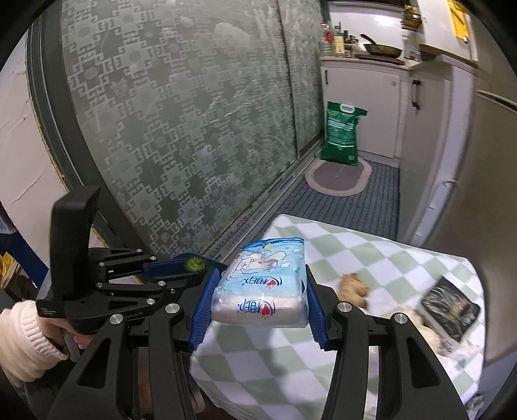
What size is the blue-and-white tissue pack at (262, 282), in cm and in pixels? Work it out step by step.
Physical size ~ 5.1 cm
Edges: (218, 282), (307, 282)
Apparent size = 307 - 218 = 89 px
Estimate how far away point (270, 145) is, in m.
0.825
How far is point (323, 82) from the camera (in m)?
1.045
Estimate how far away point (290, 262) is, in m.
0.121
